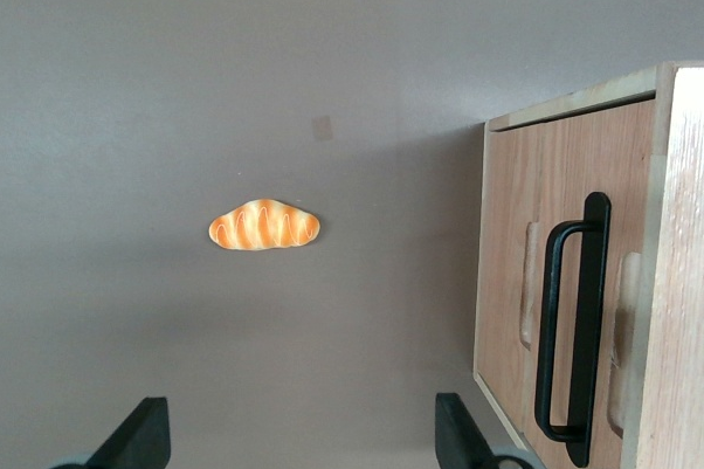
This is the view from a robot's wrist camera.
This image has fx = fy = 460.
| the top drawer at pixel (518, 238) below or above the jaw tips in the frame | above |
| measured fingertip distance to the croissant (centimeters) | 40 |
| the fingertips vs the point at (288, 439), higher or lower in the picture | higher |
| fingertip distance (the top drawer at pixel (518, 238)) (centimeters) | 36 |
